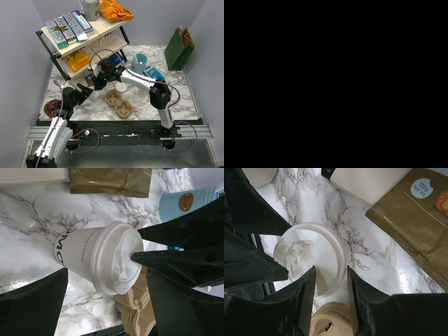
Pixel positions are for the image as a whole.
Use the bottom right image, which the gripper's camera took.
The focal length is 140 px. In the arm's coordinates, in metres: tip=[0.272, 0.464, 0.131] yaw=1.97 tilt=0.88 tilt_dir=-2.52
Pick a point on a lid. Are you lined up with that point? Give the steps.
Lid: pixel (300, 255)
Spot straight below the gripper: (331, 270)
Offset right in the picture ≈ -0.034 m
Offset up in the picture ≈ 0.017 m
Picture right, in the arm's axes = (cos(yaw), sin(yaw)) = (cos(1.97), sin(1.97)) = (-0.389, 0.921)
Picture up, in the arm's axes = (-sin(yaw), cos(yaw)) = (-0.921, -0.389)
Move = offset right · picture right + offset up · picture up = -0.034 · (-0.389, 0.921) + 0.017 · (-0.921, -0.389) = (-0.002, -0.038) m
Goal = tip + move = (0.272, 0.464) + (-0.002, -0.038) = (0.270, 0.426) m
Distance to move = √((-0.002)² + (-0.038)²) = 0.038 m
Lined up (within 0.02 m)? 0.038 ≥ 0.02, so no
